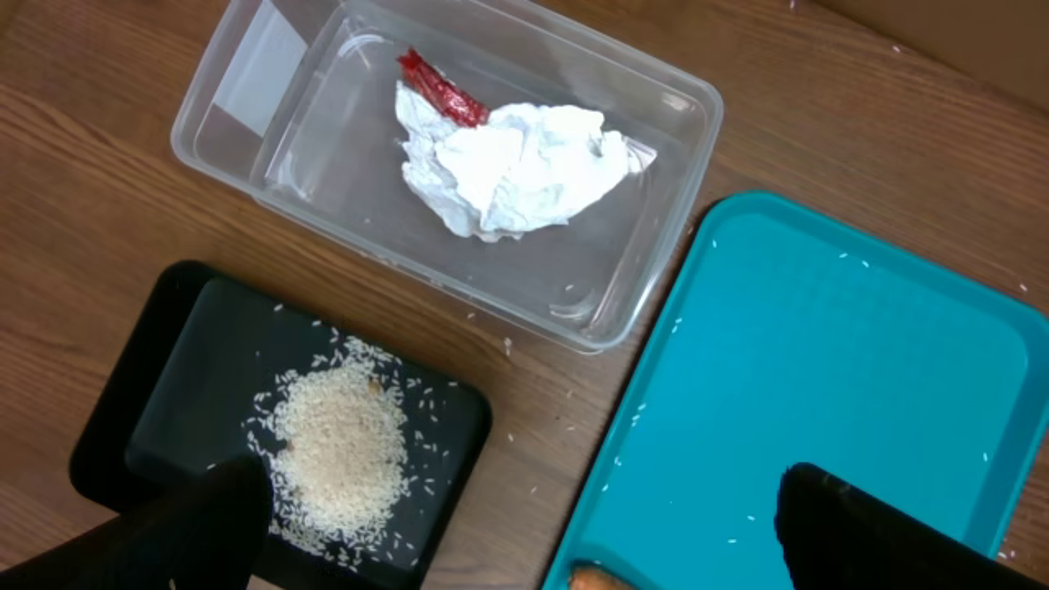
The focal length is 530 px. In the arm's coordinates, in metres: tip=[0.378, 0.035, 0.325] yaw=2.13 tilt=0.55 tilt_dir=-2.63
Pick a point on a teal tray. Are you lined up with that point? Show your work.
Teal tray: at (840, 359)
Where the gripper would land: (512, 375)
Gap right in the image ≈ 0.261 m
Gap up in the image ≈ 0.014 m
Image right, in the arm's axes = (cos(yaw), sin(yaw)) = (cos(2.13), sin(2.13)) = (-0.531, 0.848)
Image up, in the arm's axes = (-sin(yaw), cos(yaw)) = (-0.848, -0.531)
Move = gap right * image right + gap up * image up = 0.261 * (-0.531, 0.848) + 0.014 * (-0.848, -0.531) = (-0.150, 0.214) m
Target = tip + move = (0.378, 0.035) + (-0.150, 0.214) = (0.228, 0.249) m
Length of the move = sqrt((-0.150)^2 + 0.214^2) = 0.261 m
Lined up (within 0.02 m)? 0.261 >= 0.02, so no
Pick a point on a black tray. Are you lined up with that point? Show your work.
Black tray: at (213, 343)
Where the gripper would land: (512, 375)
Gap right in the image ≈ -0.238 m
Gap up in the image ≈ 0.023 m
Image right, in the arm's axes = (cos(yaw), sin(yaw)) = (cos(2.13), sin(2.13)) = (-0.531, 0.848)
Image up, in the arm's axes = (-sin(yaw), cos(yaw)) = (-0.848, -0.531)
Move = gap right * image right + gap up * image up = -0.238 * (-0.531, 0.848) + 0.023 * (-0.848, -0.531) = (0.107, -0.214) m
Target = tip + move = (0.378, 0.035) + (0.107, -0.214) = (0.485, -0.179) m
Length of the move = sqrt(0.107^2 + (-0.214)^2) = 0.239 m
Lined up (within 0.02 m)? 0.239 >= 0.02, so no
